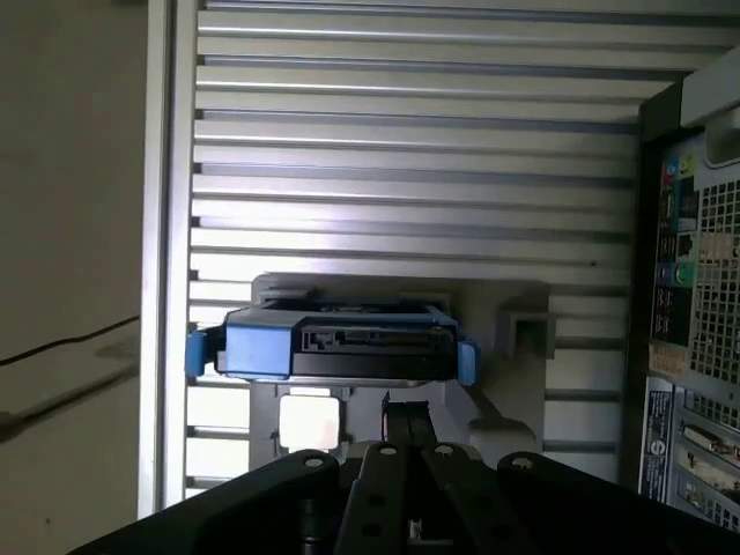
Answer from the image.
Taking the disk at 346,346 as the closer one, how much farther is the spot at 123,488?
0.968 meters.
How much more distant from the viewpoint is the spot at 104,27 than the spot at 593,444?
0.818 meters.
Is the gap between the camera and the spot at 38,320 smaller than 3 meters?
Yes.
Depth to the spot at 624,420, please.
0.338 meters.
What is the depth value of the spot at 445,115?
0.340 meters.
